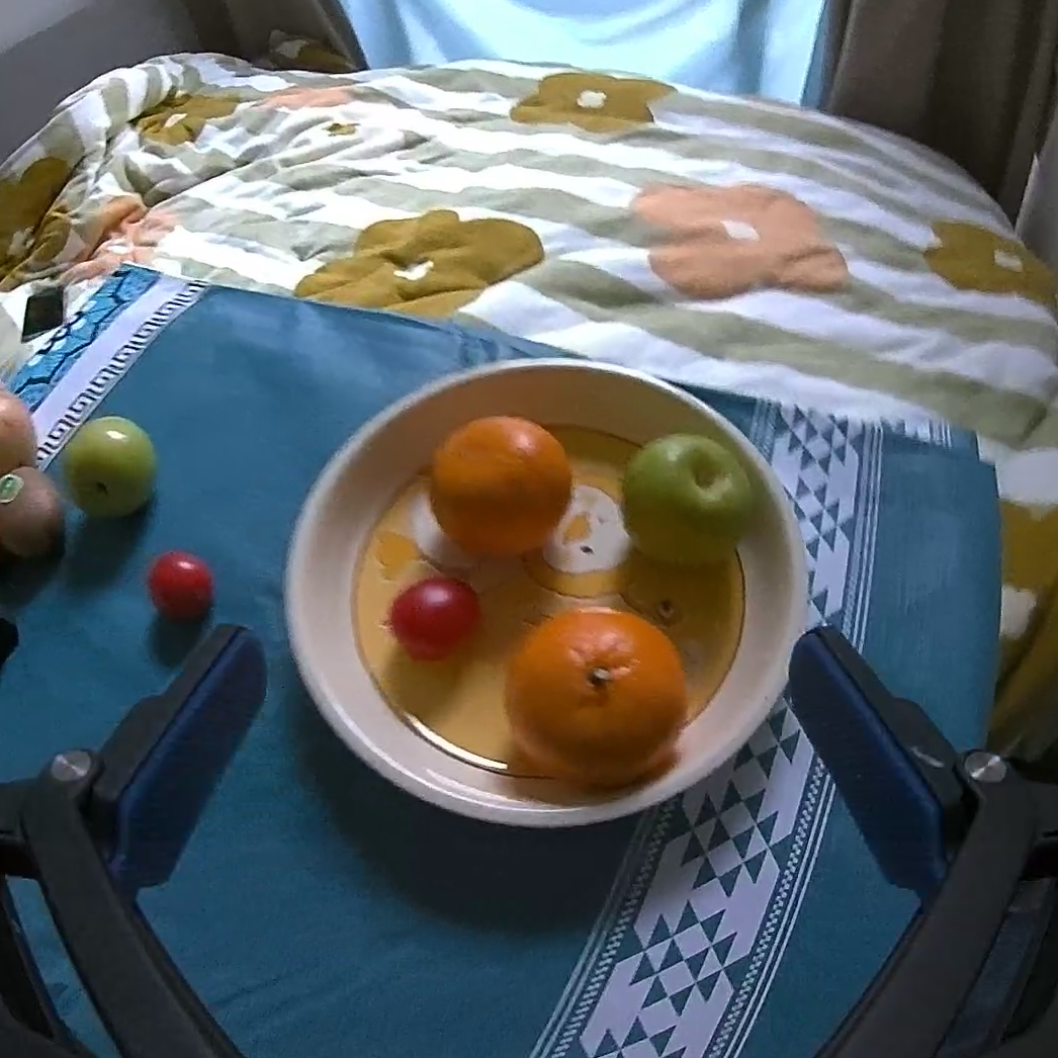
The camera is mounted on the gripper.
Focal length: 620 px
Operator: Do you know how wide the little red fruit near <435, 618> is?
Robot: 0.034 m
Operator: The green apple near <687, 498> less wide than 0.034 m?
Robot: No
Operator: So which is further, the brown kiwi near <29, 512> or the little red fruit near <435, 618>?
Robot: The brown kiwi
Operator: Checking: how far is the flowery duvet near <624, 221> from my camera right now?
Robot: 0.741 m
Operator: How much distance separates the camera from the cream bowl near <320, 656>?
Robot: 0.210 m
